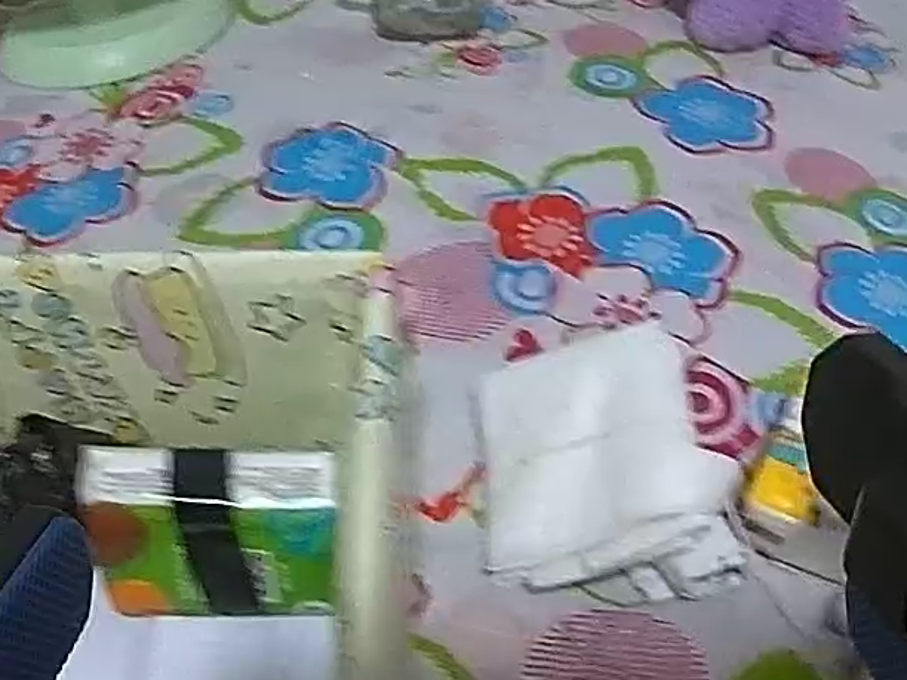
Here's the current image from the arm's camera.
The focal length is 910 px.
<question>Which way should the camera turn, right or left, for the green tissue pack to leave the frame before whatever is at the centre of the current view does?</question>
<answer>right</answer>
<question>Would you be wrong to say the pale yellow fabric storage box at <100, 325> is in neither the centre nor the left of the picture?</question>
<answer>yes</answer>
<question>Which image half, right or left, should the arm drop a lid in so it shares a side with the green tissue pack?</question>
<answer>left</answer>
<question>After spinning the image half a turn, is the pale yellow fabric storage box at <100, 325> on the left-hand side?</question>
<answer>no</answer>
